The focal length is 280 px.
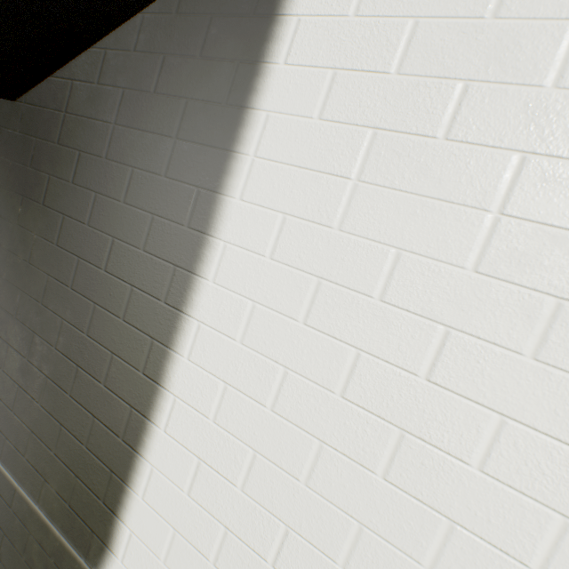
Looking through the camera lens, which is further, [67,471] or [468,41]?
[67,471]

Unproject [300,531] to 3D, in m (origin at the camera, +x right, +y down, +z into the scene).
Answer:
(0.05, 0.83, 0.96)

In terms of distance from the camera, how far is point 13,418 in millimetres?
1614

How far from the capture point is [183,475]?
115 cm

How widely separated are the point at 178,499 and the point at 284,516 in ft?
1.54

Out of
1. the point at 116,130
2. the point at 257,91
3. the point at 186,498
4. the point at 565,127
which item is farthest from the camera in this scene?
the point at 116,130

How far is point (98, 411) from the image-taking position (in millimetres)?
1350

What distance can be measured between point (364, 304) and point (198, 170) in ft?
2.75

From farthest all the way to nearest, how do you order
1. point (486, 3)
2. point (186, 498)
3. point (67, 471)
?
point (67, 471)
point (186, 498)
point (486, 3)

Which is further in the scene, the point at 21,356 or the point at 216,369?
the point at 21,356

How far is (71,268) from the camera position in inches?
57.0

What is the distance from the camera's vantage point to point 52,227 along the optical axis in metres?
1.51

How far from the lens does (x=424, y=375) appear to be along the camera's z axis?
0.83 m

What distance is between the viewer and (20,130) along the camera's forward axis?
1650mm

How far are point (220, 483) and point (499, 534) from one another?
879mm

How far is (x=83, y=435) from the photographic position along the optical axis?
1387 mm

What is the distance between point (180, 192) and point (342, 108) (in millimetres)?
700

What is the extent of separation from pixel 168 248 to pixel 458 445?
4.00 ft

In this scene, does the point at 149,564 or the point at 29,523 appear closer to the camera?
the point at 149,564

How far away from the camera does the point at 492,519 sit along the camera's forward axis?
758 millimetres

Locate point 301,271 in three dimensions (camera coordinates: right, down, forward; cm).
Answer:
(6, -4, 98)

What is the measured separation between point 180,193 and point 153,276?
376 millimetres

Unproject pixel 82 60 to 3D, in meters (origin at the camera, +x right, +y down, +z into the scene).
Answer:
(-1.03, -1.14, 1.45)
